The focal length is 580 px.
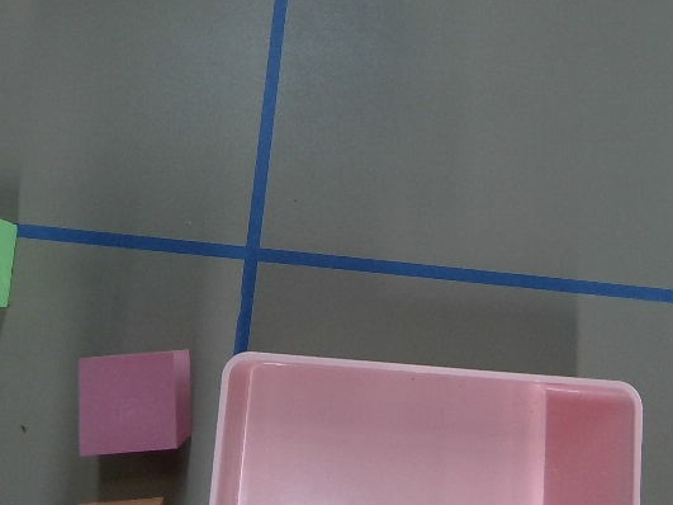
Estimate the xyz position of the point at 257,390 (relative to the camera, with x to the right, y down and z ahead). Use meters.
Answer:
(-0.058, 0.101, 0.425)

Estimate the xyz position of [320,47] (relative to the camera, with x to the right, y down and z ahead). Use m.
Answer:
(-0.013, -0.161, 0.460)

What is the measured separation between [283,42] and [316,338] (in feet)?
0.757

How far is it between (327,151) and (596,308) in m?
0.239

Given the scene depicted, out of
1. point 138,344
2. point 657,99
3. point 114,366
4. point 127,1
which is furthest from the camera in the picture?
point 657,99

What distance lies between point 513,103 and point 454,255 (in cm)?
13.2

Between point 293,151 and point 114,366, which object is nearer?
point 114,366

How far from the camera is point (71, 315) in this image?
1.378 feet

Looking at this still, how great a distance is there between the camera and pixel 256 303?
1.421 ft

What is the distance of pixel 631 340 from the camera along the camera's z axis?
457 millimetres

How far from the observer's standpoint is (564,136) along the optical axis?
0.470 metres

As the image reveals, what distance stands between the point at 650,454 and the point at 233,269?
0.344m

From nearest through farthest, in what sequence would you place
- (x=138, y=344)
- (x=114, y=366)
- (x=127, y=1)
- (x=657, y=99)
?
(x=114, y=366) < (x=138, y=344) < (x=127, y=1) < (x=657, y=99)

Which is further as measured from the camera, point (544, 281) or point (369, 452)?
point (544, 281)

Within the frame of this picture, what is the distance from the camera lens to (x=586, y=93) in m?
0.476

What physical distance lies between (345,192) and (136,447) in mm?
231

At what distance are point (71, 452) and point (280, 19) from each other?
360 mm

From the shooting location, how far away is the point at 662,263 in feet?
1.528

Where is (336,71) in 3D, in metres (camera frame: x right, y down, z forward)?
(0.000, -0.141, 0.459)

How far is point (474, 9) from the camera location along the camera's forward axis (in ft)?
1.560

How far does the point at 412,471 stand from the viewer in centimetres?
42.8

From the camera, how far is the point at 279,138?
0.449 m
